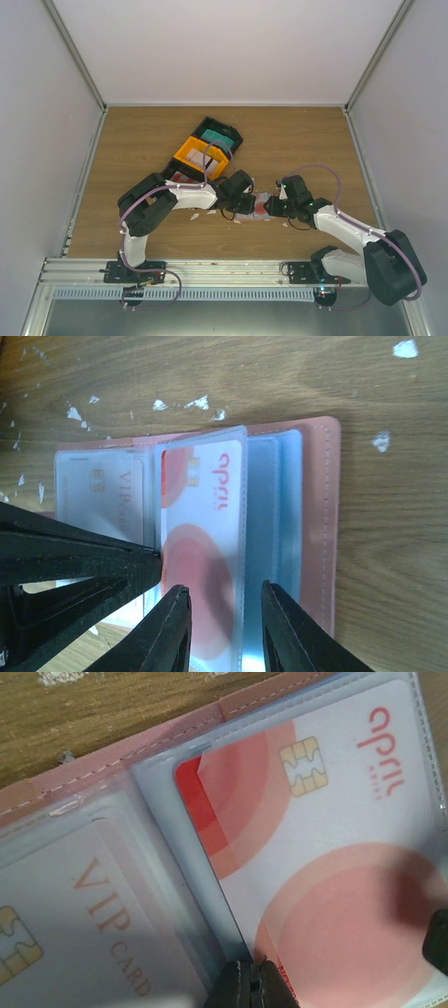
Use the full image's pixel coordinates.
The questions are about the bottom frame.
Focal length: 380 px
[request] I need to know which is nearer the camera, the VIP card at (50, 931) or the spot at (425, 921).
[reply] The VIP card at (50, 931) is in front.
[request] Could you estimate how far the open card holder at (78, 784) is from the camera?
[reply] 7.4 cm or so.
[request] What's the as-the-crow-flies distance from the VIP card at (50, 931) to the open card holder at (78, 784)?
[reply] The distance is about 2.8 cm.
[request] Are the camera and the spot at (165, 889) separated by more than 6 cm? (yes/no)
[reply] yes
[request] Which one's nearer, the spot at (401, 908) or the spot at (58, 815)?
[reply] It's the spot at (58, 815).
